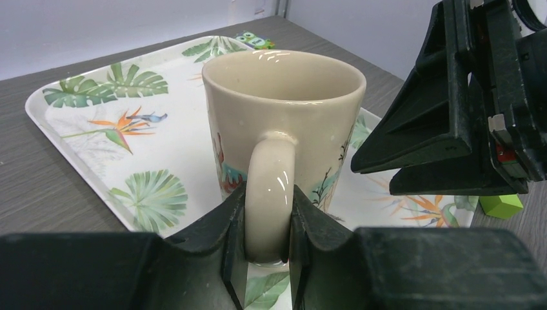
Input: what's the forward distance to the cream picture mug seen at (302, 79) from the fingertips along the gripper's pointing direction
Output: 0.080 m
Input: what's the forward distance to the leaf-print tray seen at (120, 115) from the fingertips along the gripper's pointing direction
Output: 0.161 m
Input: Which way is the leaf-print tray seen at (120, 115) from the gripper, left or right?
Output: left
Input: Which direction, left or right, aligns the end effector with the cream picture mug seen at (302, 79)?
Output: right
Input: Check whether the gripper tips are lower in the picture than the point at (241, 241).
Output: no
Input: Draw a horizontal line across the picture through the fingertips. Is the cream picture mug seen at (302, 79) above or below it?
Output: above
